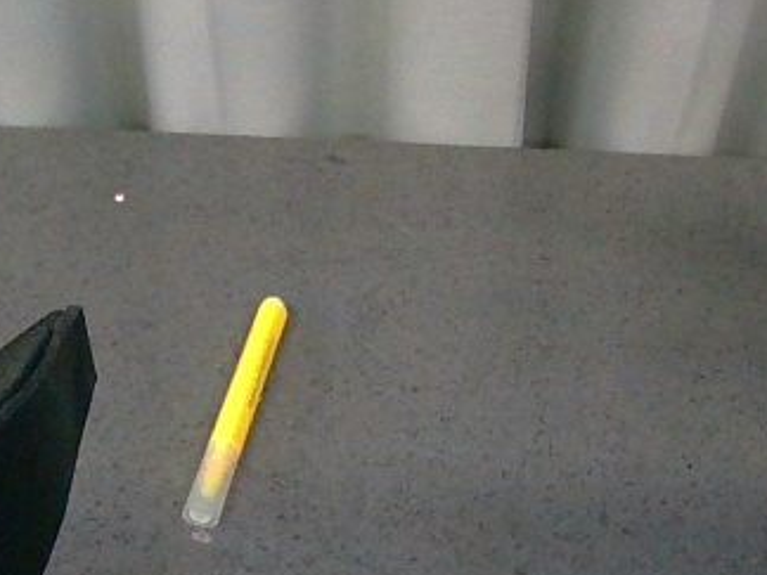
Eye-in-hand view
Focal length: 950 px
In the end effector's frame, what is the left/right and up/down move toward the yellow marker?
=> left: 7.9 centimetres, down: 25.6 centimetres
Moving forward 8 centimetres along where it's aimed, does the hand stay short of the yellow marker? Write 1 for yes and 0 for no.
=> 1
